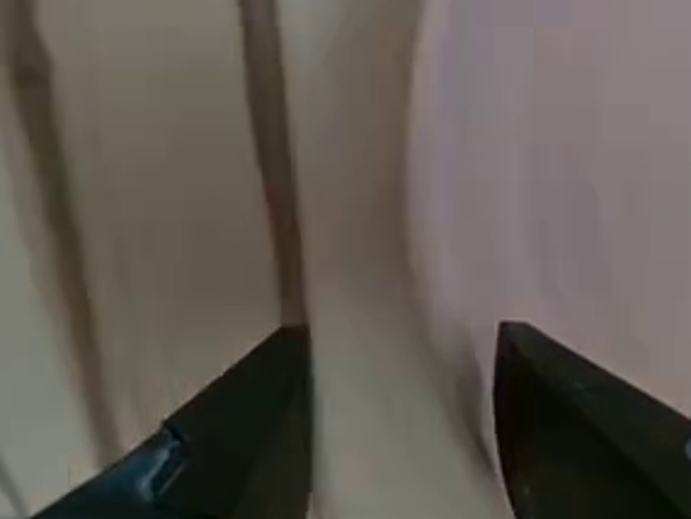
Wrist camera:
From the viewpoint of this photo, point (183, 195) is 112 mm away.
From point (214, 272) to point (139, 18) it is 38 mm.
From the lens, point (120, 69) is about 106 mm away.
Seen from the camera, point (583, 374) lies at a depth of 85 mm.
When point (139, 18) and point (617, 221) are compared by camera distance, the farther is point (617, 221).
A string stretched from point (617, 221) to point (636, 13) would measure 32 mm.
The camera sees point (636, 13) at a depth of 116 mm.
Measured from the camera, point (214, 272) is 117 mm away.
